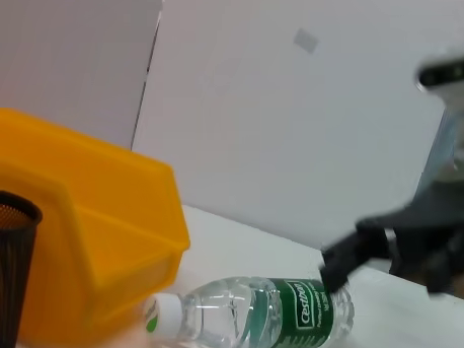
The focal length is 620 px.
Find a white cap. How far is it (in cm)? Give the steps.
Pixel: (163, 307)
Edges: (163, 293), (163, 338)
Size in pixels = 338 - 293 = 45 px
True size ≈ 3.2 cm
Depth = focal length × true size / size in pixels = 620 × 3.2 / 45 = 44.1 cm
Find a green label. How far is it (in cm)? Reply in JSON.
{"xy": [307, 307], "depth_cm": 50.6}
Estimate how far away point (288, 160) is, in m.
0.861
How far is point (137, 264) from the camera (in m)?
0.457
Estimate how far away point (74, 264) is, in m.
0.400
